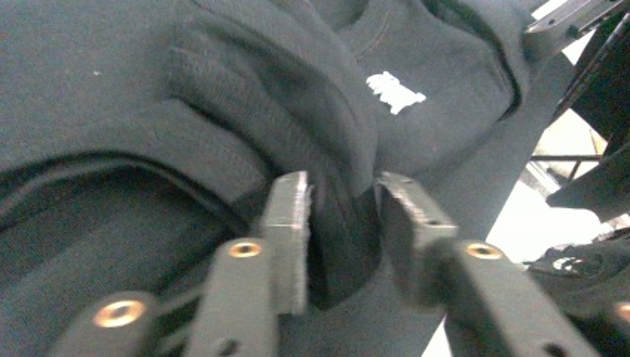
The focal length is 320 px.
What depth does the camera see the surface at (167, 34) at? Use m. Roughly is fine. 0.15 meters
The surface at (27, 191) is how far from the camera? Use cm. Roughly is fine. 11 centimeters
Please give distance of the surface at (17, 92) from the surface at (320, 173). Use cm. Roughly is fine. 12 centimeters
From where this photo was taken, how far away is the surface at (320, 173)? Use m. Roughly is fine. 0.09 meters
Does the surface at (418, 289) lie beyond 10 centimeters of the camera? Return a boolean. false
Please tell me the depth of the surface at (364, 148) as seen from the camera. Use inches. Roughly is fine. 4 inches
